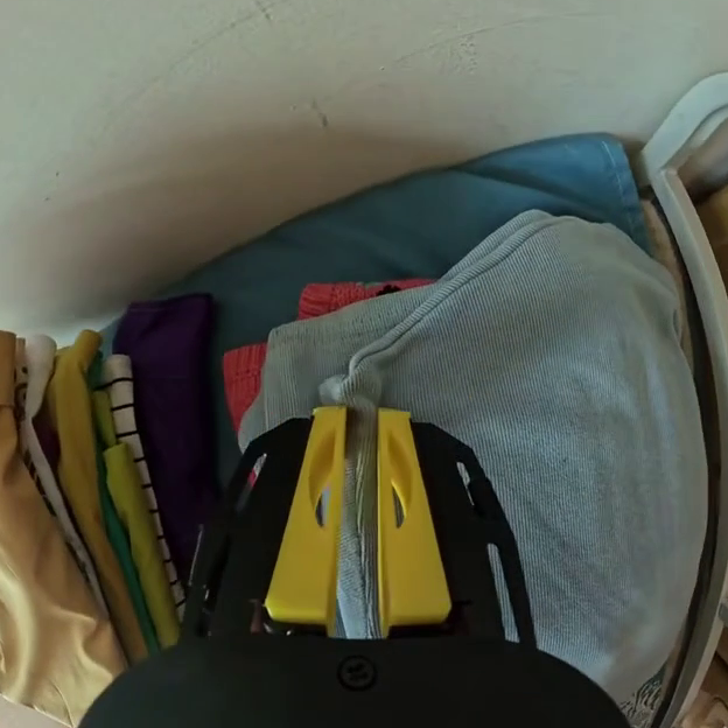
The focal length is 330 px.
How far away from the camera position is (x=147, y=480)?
232 millimetres

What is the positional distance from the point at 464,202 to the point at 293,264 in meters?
0.149

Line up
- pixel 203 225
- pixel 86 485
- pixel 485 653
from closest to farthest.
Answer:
pixel 485 653 < pixel 86 485 < pixel 203 225

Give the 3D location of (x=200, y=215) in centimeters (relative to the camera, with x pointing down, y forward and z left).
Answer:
(-12.7, 23.9, 13.3)

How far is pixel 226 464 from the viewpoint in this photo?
283mm

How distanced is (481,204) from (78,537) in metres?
0.395

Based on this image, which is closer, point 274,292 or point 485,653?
point 485,653

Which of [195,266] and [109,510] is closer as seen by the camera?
[109,510]

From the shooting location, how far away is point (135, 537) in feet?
0.666

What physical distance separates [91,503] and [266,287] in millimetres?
232

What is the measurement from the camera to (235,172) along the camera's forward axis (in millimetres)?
211

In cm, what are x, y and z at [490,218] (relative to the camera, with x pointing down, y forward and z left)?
(-11.2, 22.7, -9.4)

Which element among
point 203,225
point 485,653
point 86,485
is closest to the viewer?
point 485,653

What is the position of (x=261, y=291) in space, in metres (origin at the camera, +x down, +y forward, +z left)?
(-0.067, 0.281, 0.090)

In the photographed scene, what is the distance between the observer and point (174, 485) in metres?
0.251

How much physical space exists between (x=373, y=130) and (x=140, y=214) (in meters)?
0.185

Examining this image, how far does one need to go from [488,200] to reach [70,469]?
0.378 m

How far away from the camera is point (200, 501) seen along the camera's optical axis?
263mm

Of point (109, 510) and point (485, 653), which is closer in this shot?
point (485, 653)

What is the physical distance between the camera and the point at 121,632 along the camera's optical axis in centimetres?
15.3

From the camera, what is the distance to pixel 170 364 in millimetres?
269

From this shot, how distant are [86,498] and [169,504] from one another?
0.080m

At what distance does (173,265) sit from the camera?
28.5 centimetres
